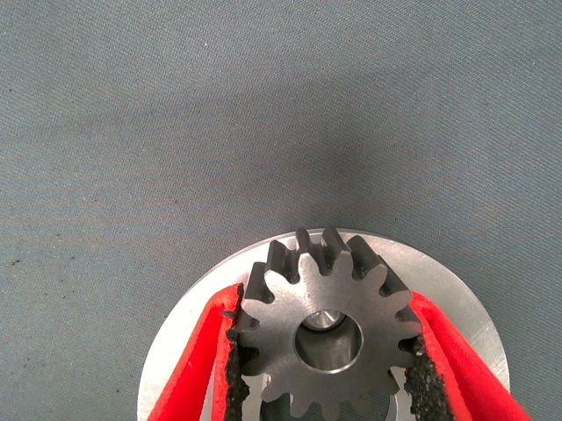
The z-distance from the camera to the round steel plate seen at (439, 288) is 13 centimeters.
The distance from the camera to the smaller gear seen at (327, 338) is 8 centimeters.
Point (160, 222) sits 12 centimeters from the camera.
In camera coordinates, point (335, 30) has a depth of 12 centimeters.
